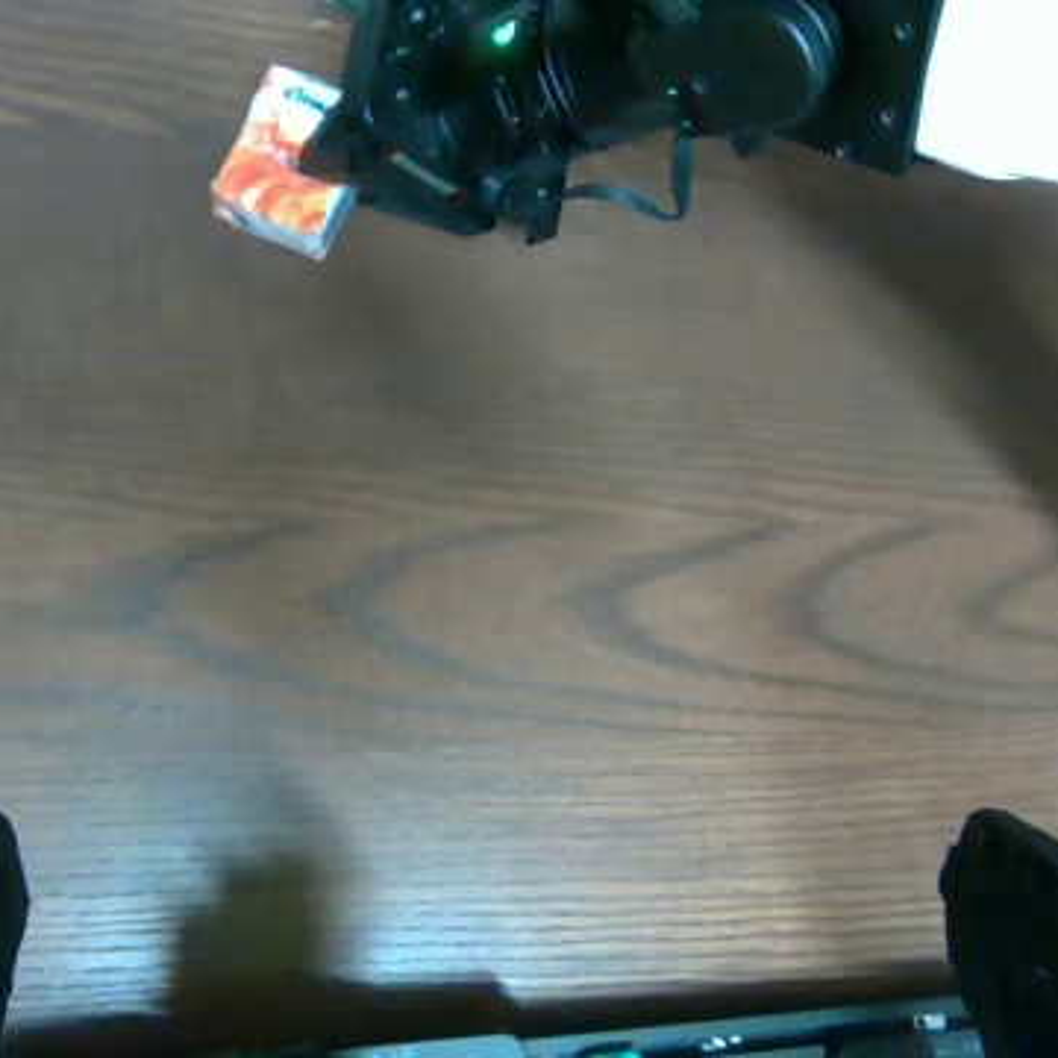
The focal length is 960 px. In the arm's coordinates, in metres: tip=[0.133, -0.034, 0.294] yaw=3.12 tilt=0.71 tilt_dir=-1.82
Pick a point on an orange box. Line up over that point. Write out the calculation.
Orange box: pixel (274, 204)
Going straight down, the gripper lands at: (323, 786)
Error right in the image ≈ -0.034 m
Error up in the image ≈ 0.250 m
Image right, in the arm's axes = (cos(yaw), sin(yaw)) = (cos(3.12), sin(3.12)) = (-1.000, 0.022)
Image up, in the arm's axes = (-sin(yaw), cos(yaw)) = (-0.022, -1.000)
Move = error right * image right + error up * image up = -0.034 * (-1.000, 0.022) + 0.250 * (-0.022, -1.000) = (0.029, -0.251) m
Target = tip + move = (0.133, -0.034) + (0.029, -0.251) = (0.162, -0.285) m
Distance to move = sqrt(0.029^2 + (-0.251)^2) = 0.253 m
Lined up before moving (within 0.02 m)? 0.253 >= 0.02, so no
